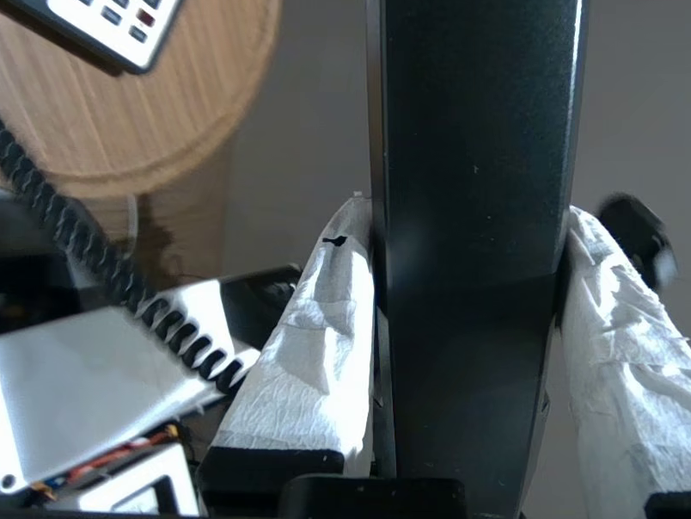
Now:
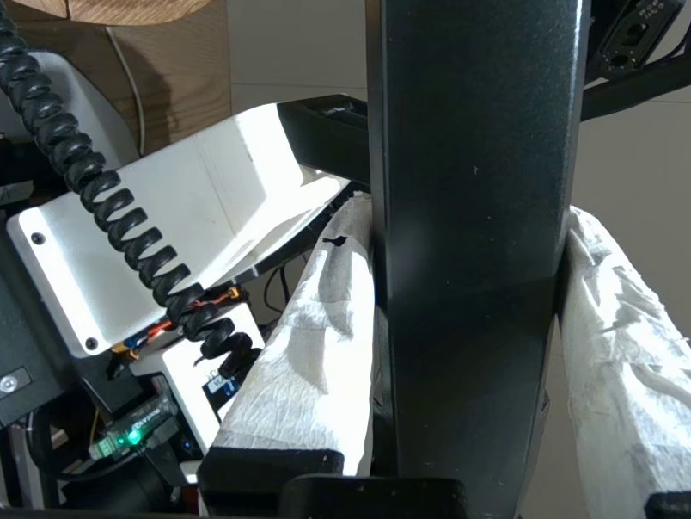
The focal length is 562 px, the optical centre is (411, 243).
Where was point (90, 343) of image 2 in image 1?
[7, 481]
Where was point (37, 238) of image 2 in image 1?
out of view
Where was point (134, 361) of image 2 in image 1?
[49, 501]
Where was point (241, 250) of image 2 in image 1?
[169, 408]
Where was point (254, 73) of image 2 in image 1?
[249, 197]
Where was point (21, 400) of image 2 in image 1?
out of view
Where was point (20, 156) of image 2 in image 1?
out of view
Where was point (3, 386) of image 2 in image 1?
out of view
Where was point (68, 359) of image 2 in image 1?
out of view
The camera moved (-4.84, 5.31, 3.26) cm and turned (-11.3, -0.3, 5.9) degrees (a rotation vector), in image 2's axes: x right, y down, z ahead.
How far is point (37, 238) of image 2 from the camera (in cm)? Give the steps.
In image 1: out of view, so can't triangulate
Estimated depth ≈ 43.9 cm
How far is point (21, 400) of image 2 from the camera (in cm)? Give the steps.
In image 1: out of view, so can't triangulate
Estimated depth ≈ 41.1 cm
